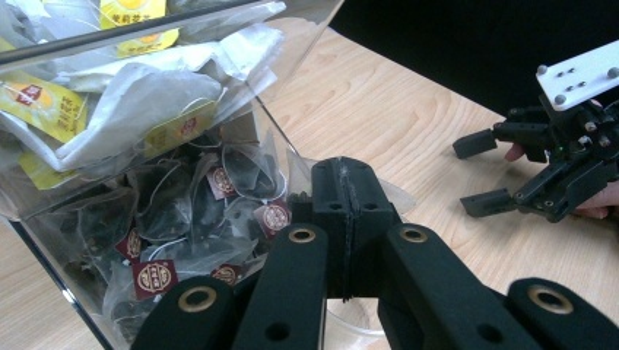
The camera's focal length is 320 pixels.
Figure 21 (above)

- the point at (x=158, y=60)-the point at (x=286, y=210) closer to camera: The point at (x=158, y=60)
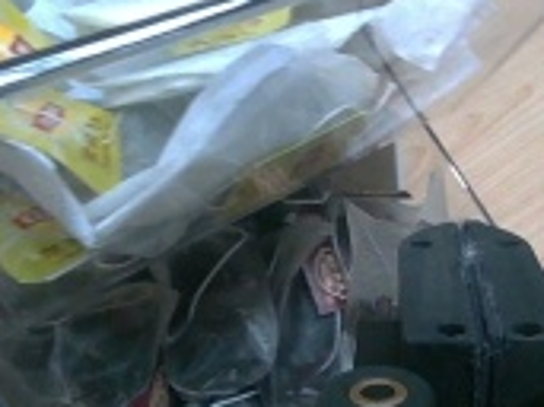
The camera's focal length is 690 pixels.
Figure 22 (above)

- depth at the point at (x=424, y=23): 13.1 cm
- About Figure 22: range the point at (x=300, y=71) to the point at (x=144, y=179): 2.8 cm
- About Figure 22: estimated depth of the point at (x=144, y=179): 10.5 cm
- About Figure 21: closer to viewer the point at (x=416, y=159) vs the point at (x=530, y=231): The point at (x=530, y=231)
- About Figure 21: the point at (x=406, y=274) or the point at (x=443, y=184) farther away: The point at (x=443, y=184)
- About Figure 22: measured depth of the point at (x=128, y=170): 12.3 cm
